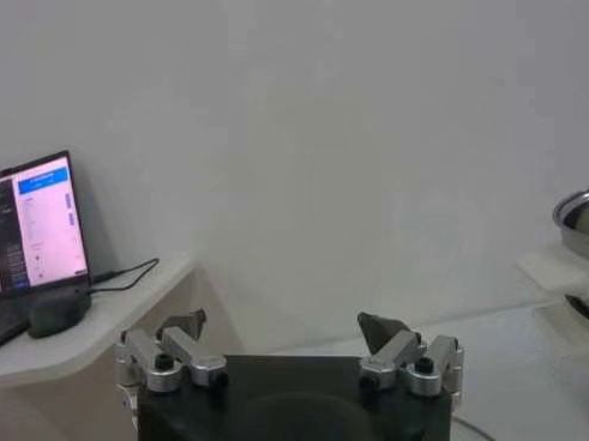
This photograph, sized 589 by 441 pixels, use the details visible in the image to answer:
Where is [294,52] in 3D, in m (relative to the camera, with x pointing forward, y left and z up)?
(0.621, 0.001, 0.262)

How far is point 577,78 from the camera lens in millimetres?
578

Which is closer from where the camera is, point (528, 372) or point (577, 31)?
point (528, 372)

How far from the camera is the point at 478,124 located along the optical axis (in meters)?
0.604

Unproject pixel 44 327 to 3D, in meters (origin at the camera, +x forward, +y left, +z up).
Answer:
(0.458, 0.305, -0.131)

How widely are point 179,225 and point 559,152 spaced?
60.7cm

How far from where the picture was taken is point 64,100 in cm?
69.0

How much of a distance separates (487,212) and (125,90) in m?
0.627

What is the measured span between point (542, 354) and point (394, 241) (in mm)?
243

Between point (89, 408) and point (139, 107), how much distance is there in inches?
25.22

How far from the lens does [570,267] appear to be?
32.0 centimetres

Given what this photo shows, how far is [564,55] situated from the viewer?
0.575 metres

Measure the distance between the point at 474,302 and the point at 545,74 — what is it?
347mm

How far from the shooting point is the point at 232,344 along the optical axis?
0.721 m

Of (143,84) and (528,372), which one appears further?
(143,84)

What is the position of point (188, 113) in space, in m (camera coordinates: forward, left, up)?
(0.662, 0.180, 0.182)

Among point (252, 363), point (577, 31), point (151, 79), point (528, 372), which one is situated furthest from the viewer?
point (151, 79)

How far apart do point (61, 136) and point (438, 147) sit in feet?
2.148

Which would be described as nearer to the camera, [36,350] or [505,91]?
[36,350]

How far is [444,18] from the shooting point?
1.922 feet

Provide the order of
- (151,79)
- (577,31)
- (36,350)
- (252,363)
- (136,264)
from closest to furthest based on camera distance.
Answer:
(252,363)
(36,350)
(577,31)
(151,79)
(136,264)

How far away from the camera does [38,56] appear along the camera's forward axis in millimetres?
681

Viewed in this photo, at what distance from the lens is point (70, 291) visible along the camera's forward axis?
24.32 inches
